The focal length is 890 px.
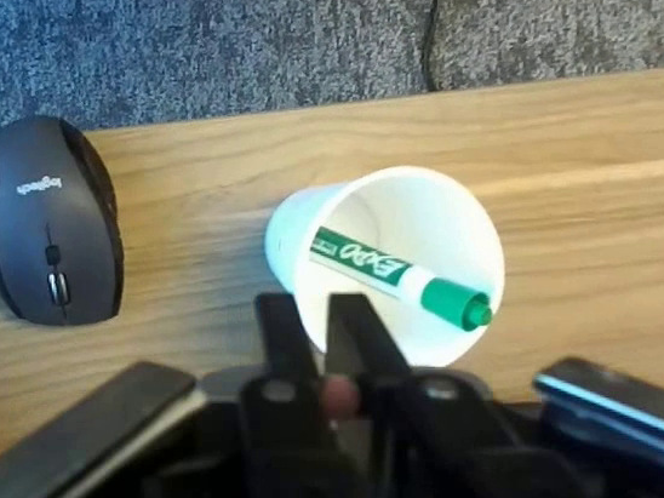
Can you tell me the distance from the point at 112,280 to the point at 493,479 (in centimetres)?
33.4

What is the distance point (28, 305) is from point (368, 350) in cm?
30.4

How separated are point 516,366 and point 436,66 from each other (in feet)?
2.672

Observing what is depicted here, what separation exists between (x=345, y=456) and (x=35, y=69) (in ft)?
3.601

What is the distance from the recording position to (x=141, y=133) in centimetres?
44.1

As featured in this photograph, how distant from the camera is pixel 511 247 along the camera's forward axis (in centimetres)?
51.1

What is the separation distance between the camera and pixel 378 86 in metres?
1.248

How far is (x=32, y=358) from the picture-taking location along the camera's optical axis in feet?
1.442

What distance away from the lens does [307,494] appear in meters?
0.098

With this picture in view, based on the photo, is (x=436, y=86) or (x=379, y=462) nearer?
(x=379, y=462)

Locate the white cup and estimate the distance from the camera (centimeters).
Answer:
[438,217], 38.9 centimeters

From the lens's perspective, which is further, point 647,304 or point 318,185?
point 647,304

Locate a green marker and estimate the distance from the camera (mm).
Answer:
(383, 272), 407 mm

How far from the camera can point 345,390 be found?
149 mm

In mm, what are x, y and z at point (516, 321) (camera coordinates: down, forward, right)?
(40, 517, 99)

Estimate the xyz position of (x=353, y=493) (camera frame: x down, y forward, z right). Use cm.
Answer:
(2.7, 9.9, 0.2)

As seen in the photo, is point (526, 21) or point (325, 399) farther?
point (526, 21)

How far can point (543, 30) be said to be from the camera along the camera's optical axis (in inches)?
52.04

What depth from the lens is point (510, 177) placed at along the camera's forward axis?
50.5 centimetres
